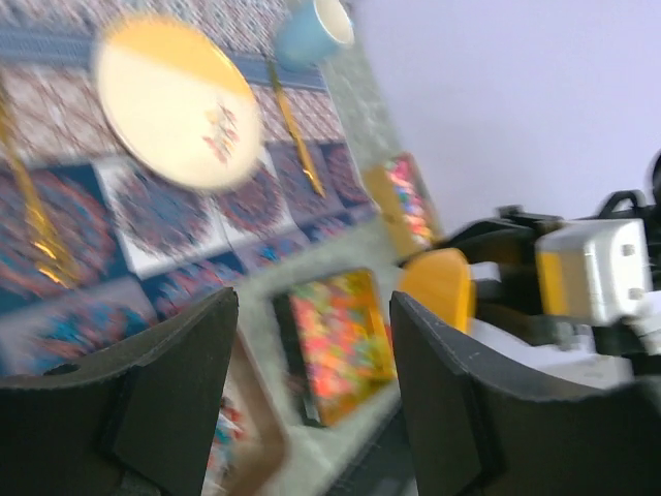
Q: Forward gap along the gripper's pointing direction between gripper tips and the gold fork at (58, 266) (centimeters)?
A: About 12.4 centimeters.
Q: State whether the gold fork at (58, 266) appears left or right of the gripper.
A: Left.
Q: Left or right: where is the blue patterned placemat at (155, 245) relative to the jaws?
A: Left.
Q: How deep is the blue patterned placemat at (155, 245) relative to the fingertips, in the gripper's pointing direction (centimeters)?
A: About 18.3 centimeters.
